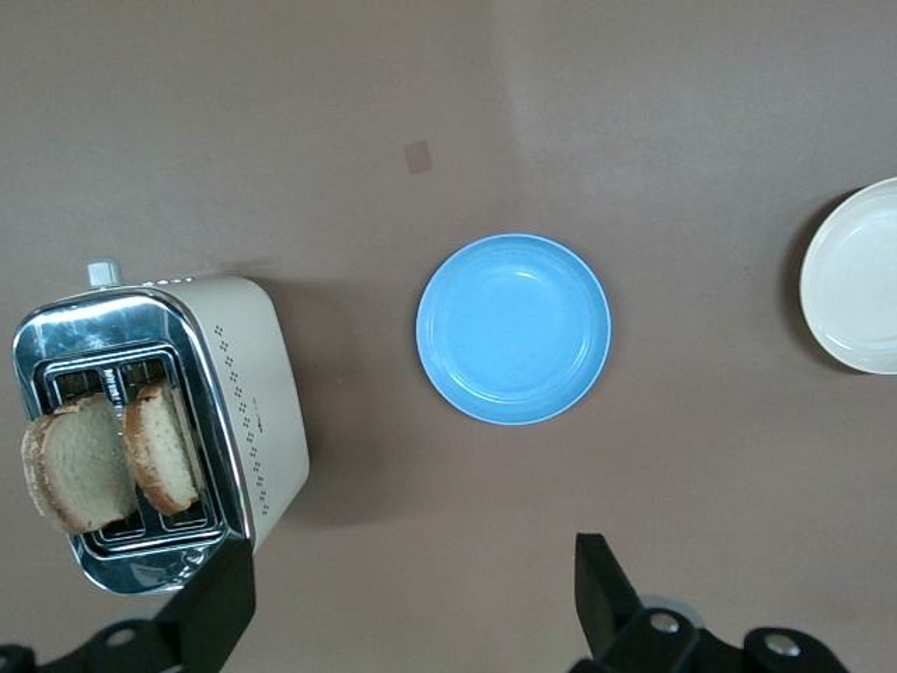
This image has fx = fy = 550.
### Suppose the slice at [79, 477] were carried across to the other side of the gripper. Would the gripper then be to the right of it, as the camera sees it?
no

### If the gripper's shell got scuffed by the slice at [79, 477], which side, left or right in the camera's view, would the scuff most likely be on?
left

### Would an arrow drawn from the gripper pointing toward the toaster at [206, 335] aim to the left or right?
left

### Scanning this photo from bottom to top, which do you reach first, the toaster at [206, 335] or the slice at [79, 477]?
the slice

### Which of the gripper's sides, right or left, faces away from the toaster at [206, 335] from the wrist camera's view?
right

